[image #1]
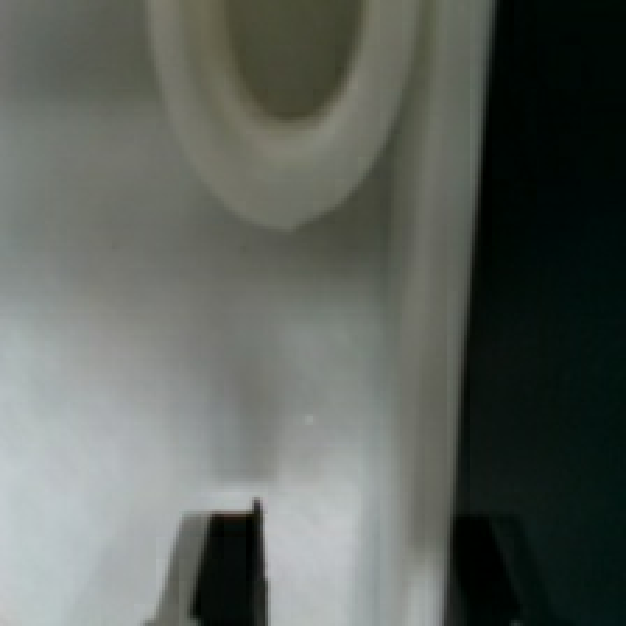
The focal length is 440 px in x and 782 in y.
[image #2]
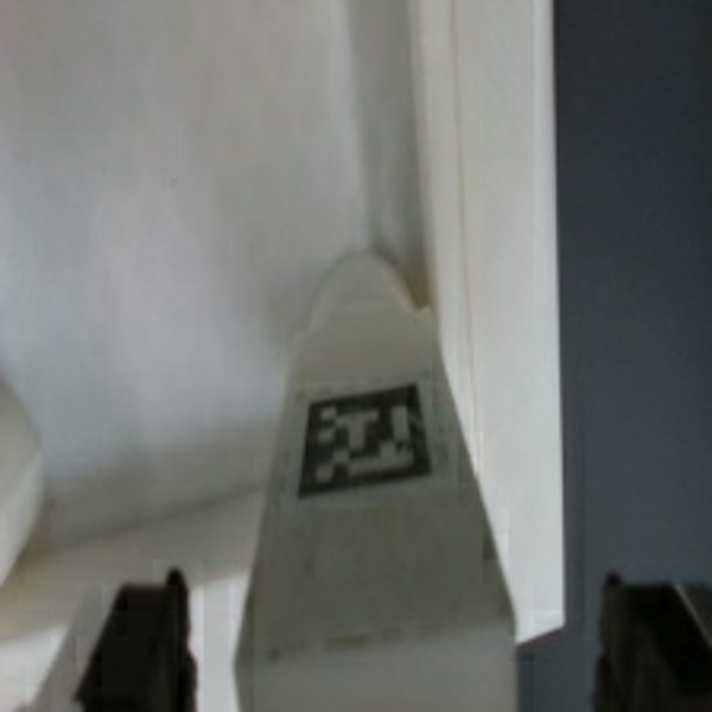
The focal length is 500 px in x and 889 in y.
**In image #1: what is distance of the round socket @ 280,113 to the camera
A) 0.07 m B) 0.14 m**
A

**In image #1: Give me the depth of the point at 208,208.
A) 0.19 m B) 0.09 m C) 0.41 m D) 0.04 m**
B

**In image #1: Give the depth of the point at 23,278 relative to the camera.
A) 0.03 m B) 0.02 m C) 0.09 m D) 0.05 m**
C

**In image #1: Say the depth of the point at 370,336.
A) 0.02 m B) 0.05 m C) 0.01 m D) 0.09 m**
D

